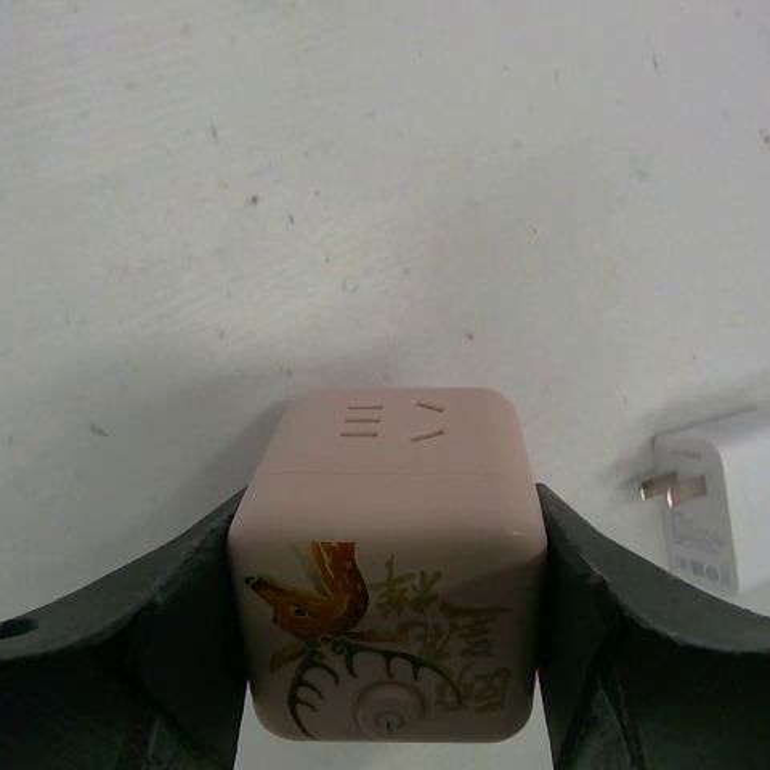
[INFO] the white charger at pixel (749, 482) offset left or right of the gripper: right by 110 mm
[INFO] sensor-to-white charger at pixel (749, 482) distance: 200 mm
